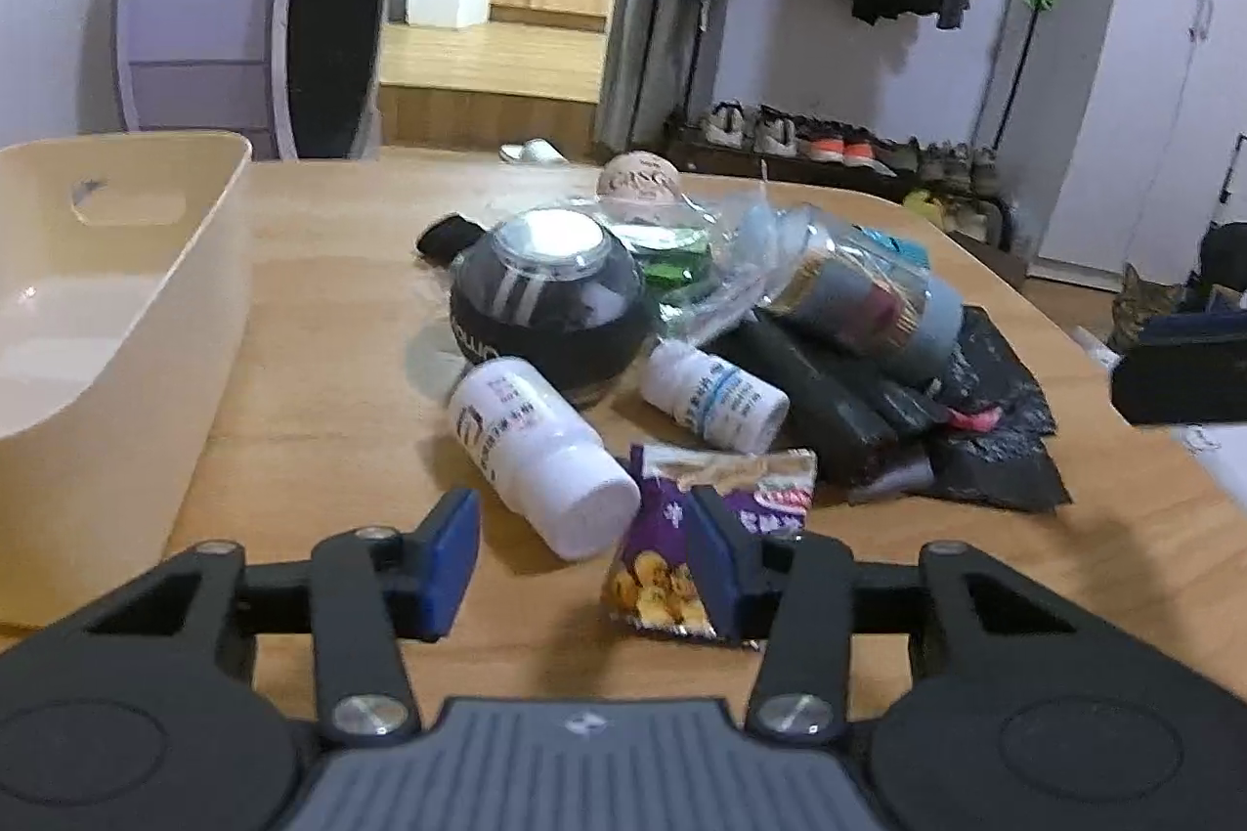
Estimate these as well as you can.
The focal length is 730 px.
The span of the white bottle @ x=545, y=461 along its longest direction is 6.4 cm.
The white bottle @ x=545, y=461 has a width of 3.1 cm.
